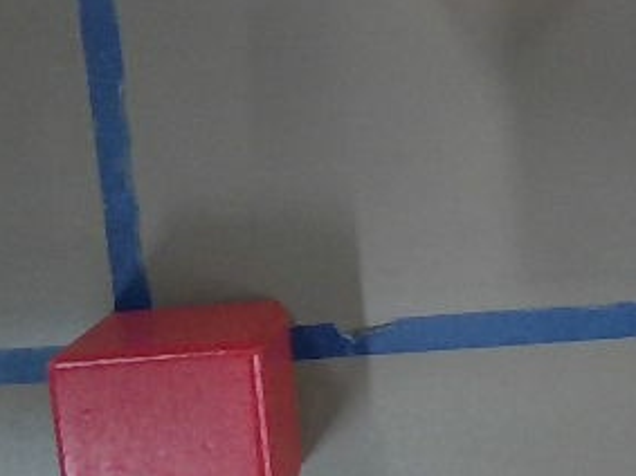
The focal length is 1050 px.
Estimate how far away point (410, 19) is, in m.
0.270
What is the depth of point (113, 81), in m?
0.273
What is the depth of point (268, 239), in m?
0.280
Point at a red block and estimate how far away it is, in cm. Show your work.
Location: (176, 409)
Endpoints: (59, 442), (297, 420)
Span in pixels = √((297 − 59)² + (442 − 420)²) = 239 px
True span ≈ 5.8 cm
Distance = focal length × true span / span in pixels = 1050 × 5.8 / 239 = 25.5 cm
